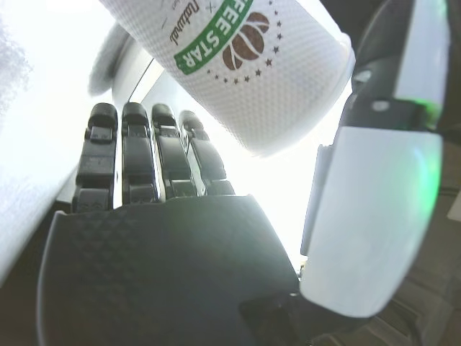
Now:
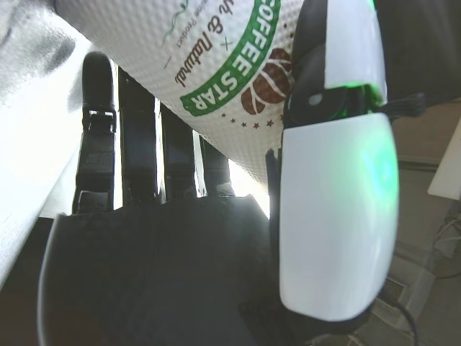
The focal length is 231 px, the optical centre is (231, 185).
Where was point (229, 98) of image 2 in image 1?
[213, 54]
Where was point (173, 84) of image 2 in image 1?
[169, 43]
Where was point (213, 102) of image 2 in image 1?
[200, 59]
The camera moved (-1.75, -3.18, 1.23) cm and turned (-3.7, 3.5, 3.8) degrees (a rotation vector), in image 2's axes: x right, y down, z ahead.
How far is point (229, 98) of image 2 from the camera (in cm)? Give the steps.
Match in image 1: (213, 54)
Lens distortion: small
With the camera's turn undone = (213, 54) rotated by (3.7, -3.5, -3.8) degrees = (188, 34)
Parallax in y = 34 - 98 = -64 px
Pixels from centre = 34 - 185 = -151 px
Depth = (focal length * move down - pixels from centre * move ahead) / parallax = (231 * (-3.18) - (-151) * 1.23) / (-64) = (-734.58 - (-185.73)) / (-64) = -548.85 / (-64) = 8.6 cm
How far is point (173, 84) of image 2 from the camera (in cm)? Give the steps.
Match in image 1: (169, 43)
Lens distortion: small
With the camera's turn undone = (169, 43) rotated by (3.7, -3.5, -3.8) degrees = (140, 24)
Parallax in y = 24 - 84 = -60 px
Pixels from centre = 24 - 185 = -161 px
Depth = (focal length * move down - pixels from centre * move ahead) / parallax = (231 * (-3.18) - (-161) * 1.23) / (-60) = (-734.58 - (-198.03)) / (-60) = -536.55 / (-60) = 8.9 cm
